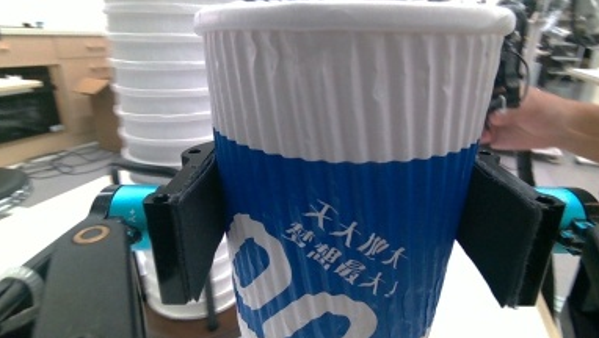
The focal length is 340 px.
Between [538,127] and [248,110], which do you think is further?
[538,127]

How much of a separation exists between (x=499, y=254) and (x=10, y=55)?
110.99 inches

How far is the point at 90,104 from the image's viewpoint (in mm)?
2427

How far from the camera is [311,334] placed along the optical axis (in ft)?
0.26

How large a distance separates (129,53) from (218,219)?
0.14m

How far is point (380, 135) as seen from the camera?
60mm

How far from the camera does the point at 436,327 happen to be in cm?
25.3

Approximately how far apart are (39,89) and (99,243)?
2.86m

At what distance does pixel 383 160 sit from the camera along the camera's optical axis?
6.2 centimetres

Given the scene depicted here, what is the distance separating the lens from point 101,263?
0.191ft

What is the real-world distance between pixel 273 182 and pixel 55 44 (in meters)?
2.93

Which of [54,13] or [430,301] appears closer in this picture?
[430,301]

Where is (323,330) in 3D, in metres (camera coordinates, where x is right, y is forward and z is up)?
(0.006, 0.078, -0.037)

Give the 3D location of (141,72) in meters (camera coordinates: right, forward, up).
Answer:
(-0.085, 0.184, 0.052)

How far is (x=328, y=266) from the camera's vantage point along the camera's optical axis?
7.1cm

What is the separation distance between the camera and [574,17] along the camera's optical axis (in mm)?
2507

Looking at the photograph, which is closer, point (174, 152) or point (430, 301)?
point (430, 301)
